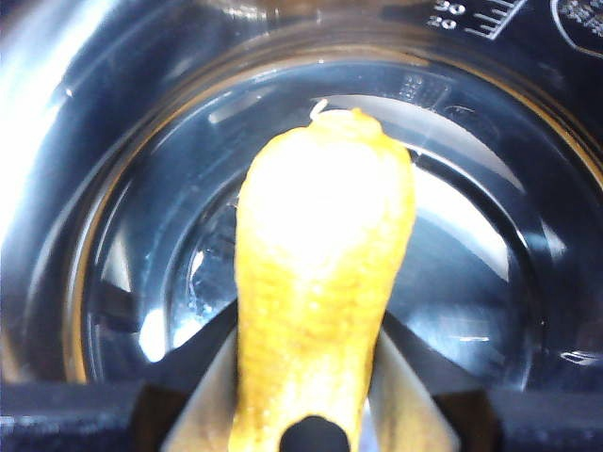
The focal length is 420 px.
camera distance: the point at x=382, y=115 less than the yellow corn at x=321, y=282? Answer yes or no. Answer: No.
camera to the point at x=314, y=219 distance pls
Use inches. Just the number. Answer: 3.4
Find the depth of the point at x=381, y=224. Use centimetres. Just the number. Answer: 8.8
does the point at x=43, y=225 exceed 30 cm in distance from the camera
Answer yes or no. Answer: No.
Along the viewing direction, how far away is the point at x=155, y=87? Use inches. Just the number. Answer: 5.8
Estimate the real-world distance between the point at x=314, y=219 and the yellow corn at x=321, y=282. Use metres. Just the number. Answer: 0.013
